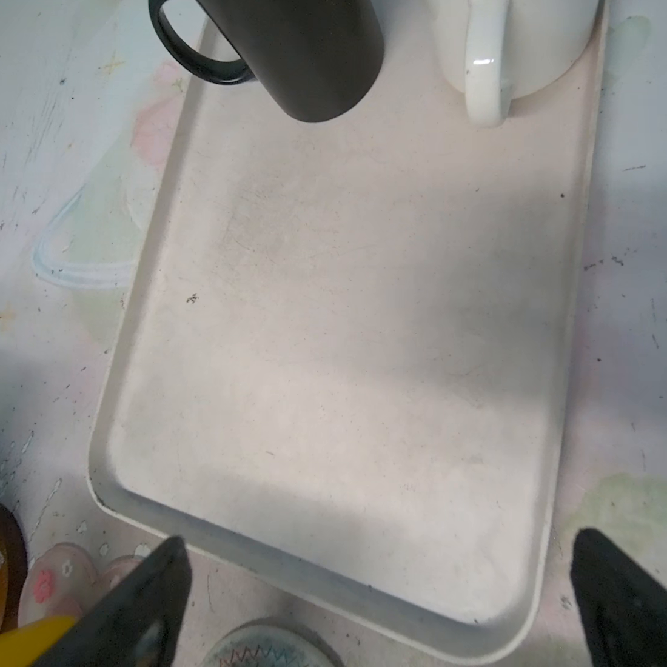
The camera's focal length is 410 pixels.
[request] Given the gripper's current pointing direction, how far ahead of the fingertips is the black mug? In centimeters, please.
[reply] 18.1
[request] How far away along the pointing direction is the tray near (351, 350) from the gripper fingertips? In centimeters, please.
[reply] 13.3
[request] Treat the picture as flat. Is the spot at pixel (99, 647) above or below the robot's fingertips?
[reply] below
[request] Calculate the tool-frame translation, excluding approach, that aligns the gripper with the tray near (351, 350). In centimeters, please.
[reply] left 1.1, then down 2.8
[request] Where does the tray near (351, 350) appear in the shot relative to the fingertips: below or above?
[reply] above
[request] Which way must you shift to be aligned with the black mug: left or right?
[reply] left
